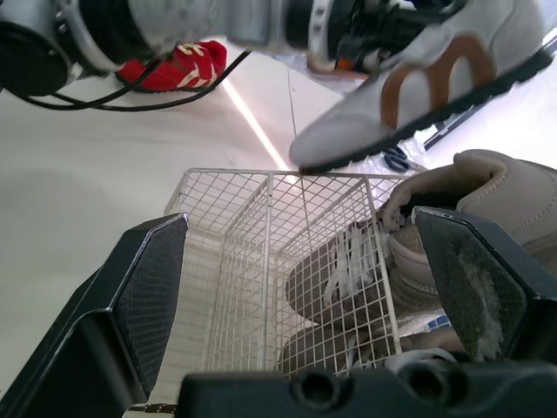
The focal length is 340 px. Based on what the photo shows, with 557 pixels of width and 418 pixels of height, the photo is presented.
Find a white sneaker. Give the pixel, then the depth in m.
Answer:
(419, 78), 0.182 m

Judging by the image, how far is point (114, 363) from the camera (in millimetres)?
62

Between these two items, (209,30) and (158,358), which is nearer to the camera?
(158,358)

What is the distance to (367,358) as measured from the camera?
0.230m

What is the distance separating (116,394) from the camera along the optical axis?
63 mm

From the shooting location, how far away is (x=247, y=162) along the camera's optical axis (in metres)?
0.486

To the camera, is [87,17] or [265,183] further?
[265,183]

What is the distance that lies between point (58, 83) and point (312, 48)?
0.169 m

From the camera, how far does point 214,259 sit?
1.235ft

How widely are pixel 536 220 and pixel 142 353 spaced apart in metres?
0.167

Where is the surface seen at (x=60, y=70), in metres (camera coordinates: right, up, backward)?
(-0.141, 0.087, -0.217)

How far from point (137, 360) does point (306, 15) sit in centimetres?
20.4

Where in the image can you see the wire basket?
(228, 218)

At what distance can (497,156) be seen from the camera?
168 mm

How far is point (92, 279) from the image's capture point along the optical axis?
0.207ft

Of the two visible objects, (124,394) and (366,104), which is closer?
(124,394)

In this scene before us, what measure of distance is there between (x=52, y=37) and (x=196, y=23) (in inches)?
3.38

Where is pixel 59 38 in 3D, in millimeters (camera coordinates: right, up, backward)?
(-134, 102, -207)

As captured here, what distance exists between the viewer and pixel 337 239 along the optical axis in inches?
12.22
